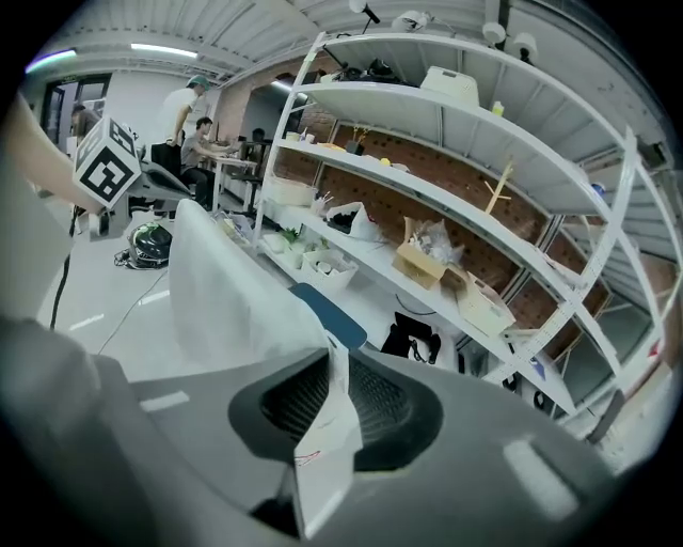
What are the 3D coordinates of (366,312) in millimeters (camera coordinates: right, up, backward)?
(194, -295, -1092)

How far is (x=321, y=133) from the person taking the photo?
139.7 centimetres

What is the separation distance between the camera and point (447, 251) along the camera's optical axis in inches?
27.81

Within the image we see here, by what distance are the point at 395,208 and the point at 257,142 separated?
5.109ft

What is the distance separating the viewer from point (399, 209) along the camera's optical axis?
1.25 m

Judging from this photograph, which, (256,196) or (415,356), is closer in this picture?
(415,356)

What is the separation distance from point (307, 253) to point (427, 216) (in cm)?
96.1

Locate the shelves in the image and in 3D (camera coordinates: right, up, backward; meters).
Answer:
[470,208], at (0.512, 0.239, -0.504)

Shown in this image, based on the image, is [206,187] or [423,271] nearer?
[423,271]

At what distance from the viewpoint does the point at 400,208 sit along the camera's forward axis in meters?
1.24

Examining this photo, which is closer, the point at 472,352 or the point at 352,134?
the point at 472,352

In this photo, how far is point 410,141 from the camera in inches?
40.24

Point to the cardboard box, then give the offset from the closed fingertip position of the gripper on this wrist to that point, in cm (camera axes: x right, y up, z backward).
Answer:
(424, 264), offset (36.1, 7.6, -51.6)

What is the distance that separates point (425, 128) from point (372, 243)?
2.768 feet

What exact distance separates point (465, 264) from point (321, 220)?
1135 mm

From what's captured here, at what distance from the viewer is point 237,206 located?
7.341ft

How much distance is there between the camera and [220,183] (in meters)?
2.55

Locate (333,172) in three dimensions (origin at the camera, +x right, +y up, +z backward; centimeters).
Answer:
(-5.2, 97.2, -146.5)

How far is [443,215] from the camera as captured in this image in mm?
1076
